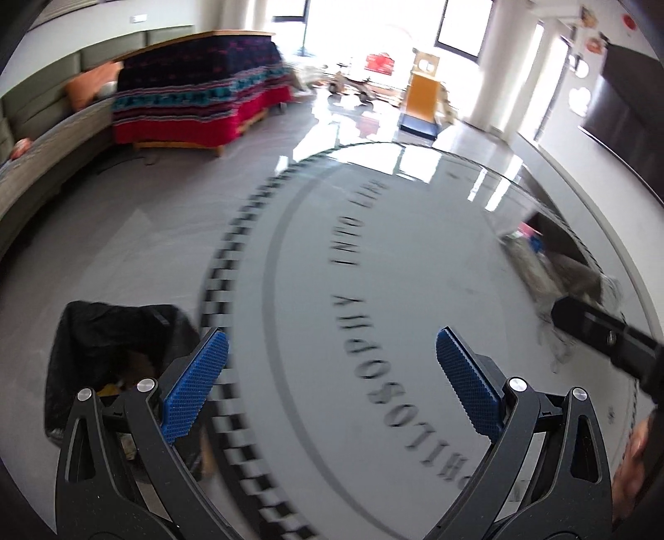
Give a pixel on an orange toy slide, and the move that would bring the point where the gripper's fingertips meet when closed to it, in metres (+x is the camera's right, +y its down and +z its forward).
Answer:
(421, 99), offset (0.854, -1.646, 1.898)

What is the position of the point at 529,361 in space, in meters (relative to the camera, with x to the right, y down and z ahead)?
(0.211, 0.104, 0.202)

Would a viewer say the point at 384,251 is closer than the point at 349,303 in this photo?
No

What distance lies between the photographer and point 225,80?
0.841 meters

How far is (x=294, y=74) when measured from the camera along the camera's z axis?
4.654 feet

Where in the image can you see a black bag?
(103, 349)

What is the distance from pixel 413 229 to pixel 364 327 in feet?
0.506

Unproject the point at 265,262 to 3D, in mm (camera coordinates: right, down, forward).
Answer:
(-64, -2, 233)

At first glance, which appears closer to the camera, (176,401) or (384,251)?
(176,401)

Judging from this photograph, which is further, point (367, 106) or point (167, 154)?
point (367, 106)

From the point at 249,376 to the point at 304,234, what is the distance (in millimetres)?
153

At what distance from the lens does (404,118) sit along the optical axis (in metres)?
1.971

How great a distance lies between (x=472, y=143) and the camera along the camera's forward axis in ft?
6.993

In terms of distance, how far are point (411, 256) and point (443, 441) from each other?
0.189m

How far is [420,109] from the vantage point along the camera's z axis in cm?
205.4

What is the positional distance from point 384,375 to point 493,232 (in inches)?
11.59

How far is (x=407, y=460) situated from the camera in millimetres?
137

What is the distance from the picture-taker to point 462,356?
0.282 feet

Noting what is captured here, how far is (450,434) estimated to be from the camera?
0.152 m
